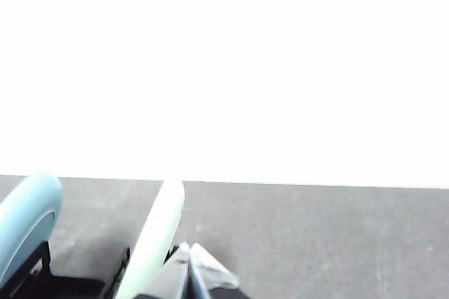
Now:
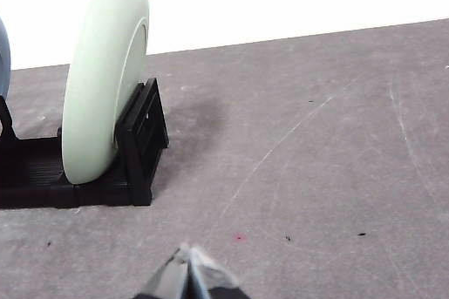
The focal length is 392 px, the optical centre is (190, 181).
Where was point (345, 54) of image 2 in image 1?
[342, 215]
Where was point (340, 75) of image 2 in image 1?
[336, 240]
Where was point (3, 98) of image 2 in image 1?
[47, 242]
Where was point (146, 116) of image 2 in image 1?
hidden
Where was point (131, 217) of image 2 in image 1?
out of view
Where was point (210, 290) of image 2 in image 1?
on the gripper
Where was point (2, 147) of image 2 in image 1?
[38, 283]
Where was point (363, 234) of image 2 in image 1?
out of view
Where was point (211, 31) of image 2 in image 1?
[227, 169]
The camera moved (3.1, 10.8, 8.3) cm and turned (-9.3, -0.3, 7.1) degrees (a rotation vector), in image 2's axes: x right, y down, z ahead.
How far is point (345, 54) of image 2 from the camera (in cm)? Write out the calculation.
Match in image 1: (342, 215)
Lens distortion: small
With the camera's turn undone = (342, 215) rotated by (9.3, 0.3, -7.1) degrees = (344, 132)
Disparity in y = 132 - 54 = 78 px
Pixels from centre = 132 - 181 = -49 px
Depth = (focal length · move down - pixels from centre · move ahead) / disparity = (392 · 10.8 - (-49) · 8.3) / 78 = (4233.6 - (-406.7)) / 78 = 4640.3 / 78 = 59.5 cm
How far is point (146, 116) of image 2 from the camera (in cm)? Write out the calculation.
Match in image 1: hidden, so can't triangulate
Depth by eye ≈ 37.6 cm
